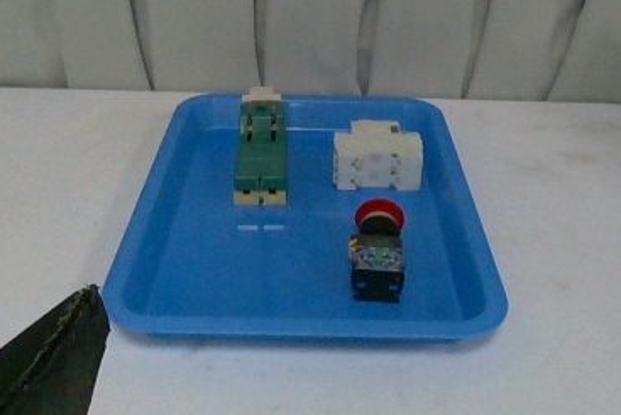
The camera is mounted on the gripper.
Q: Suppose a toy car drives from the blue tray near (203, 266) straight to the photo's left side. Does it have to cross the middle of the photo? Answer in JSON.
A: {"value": "no"}
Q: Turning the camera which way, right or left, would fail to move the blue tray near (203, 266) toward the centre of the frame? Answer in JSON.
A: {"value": "right"}
